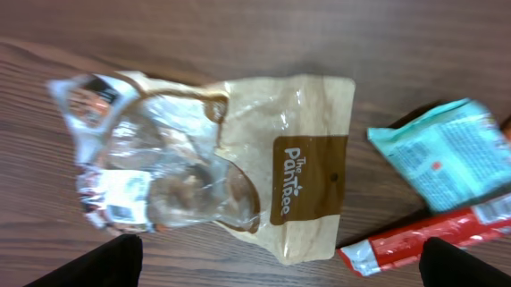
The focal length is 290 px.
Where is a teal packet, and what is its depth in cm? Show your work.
Position in the image: (449, 151)
Endpoints: (424, 197), (499, 131)
Size in pixels = sqrt((499 - 424)**2 + (197 - 131)**2) = 100 px
True size ~ 6.7 cm
Depth = focal length * true size / size in pixels = 290 * 6.7 / 100 = 19.4 cm
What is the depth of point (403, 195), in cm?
24.2
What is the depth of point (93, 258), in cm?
7.3
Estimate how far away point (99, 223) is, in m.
0.256
